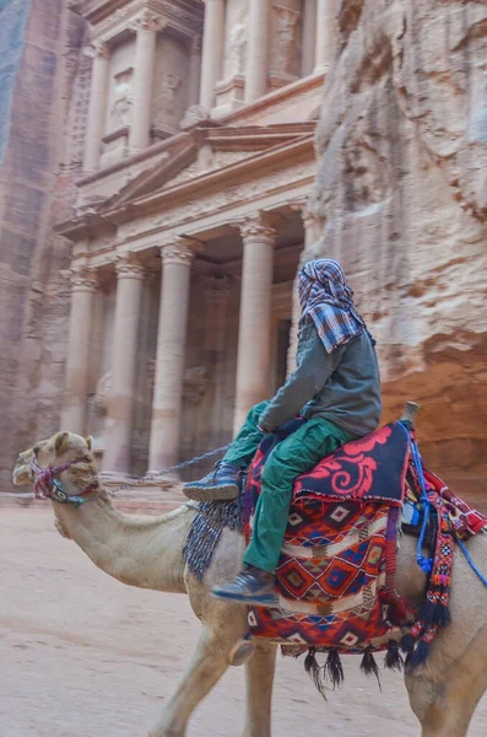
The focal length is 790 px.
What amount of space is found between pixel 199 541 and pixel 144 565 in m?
0.41

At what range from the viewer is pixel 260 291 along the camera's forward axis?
23.2 m

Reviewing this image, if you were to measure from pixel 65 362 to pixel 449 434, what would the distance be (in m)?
24.2

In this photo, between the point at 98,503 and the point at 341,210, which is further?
the point at 341,210

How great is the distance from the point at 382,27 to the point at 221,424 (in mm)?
21608

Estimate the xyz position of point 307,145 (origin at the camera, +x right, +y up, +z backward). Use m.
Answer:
(1.72, 6.01, -21.45)

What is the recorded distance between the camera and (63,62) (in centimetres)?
3338

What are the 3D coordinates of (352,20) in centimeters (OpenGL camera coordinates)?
(117, 374, -854)

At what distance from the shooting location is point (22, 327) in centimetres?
3019

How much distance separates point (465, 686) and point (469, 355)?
3505mm

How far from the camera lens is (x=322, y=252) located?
7793mm

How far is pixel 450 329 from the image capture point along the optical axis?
6.51 metres

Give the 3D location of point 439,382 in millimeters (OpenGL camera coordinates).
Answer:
(1757, -126, -7117)

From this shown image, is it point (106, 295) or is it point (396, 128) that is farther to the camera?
point (106, 295)

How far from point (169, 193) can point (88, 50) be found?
12.3 metres

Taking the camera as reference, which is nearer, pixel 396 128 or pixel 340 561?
pixel 340 561

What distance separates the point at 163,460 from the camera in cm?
2502

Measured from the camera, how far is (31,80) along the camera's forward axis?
3172 cm

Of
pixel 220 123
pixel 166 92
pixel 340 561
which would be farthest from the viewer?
pixel 166 92

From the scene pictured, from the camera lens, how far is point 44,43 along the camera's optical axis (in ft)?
107

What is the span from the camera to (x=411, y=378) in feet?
22.8

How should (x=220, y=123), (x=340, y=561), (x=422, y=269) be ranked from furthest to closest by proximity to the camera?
1. (x=220, y=123)
2. (x=422, y=269)
3. (x=340, y=561)

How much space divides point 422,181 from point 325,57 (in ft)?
63.6
